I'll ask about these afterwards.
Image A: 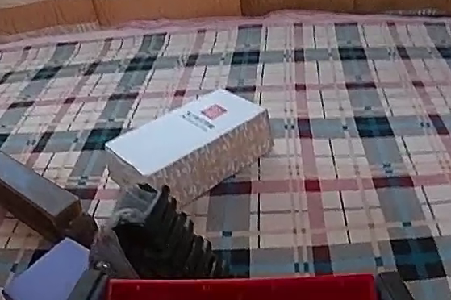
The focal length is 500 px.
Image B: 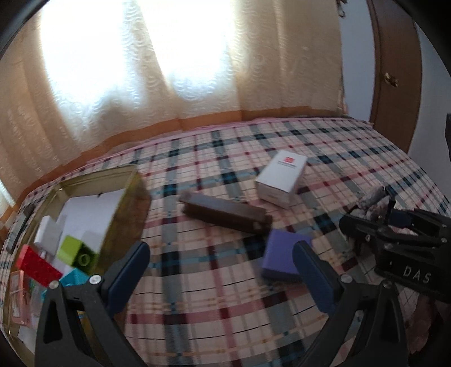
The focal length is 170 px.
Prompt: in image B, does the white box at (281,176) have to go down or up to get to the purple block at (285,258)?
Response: down

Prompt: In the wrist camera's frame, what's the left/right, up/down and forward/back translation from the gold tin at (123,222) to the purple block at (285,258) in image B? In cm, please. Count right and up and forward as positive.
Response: 14.3, -2.3, -2.3

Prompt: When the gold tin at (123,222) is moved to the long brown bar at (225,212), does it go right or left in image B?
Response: right

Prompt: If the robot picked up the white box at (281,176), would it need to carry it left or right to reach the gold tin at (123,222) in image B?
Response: left

